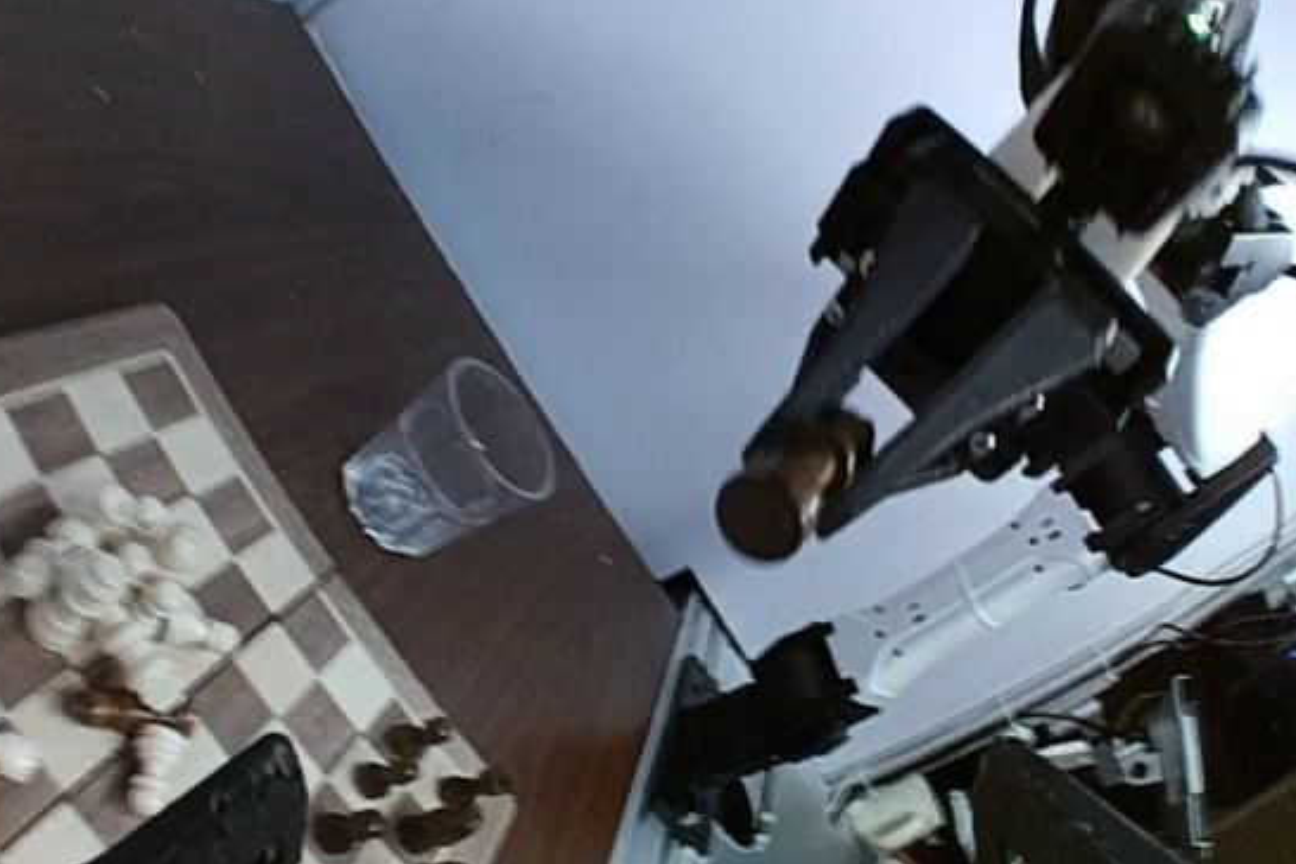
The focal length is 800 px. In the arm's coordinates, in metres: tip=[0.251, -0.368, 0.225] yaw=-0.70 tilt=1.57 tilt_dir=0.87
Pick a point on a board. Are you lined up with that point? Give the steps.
Board: at (20, 426)
Going straight down, the gripper lands: below the image
Gap right in the image ≈ -0.114 m
Gap up in the image ≈ 0.133 m
Image right, in the arm's axes = (cos(yaw), sin(yaw)) = (cos(-0.70), sin(-0.70)) = (0.765, -0.644)
Image up, in the arm's axes = (-sin(yaw), cos(yaw)) = (0.644, 0.765)
Move = gap right × image right + gap up × image up = -0.114 × (0.765, -0.644) + 0.133 × (0.644, 0.765) = (-0.002, 0.175) m
Goal = tip + move = (0.251, -0.368) + (-0.002, 0.175) = (0.249, -0.193) m
Distance to move = √((-0.002)² + 0.175²) = 0.175 m
Lined up (within 0.02 m)? 0.175 ≥ 0.02, so no
